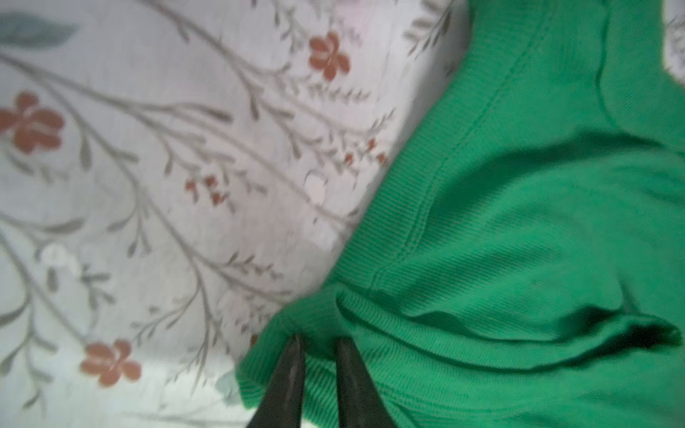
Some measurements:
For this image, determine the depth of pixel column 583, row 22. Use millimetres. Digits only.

95

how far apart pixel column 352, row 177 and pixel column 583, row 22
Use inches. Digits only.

4.3

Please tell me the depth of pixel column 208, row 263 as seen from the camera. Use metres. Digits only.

0.087

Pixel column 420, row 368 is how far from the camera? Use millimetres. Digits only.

108

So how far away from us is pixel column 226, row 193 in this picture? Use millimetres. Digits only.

83

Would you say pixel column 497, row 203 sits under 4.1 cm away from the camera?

no

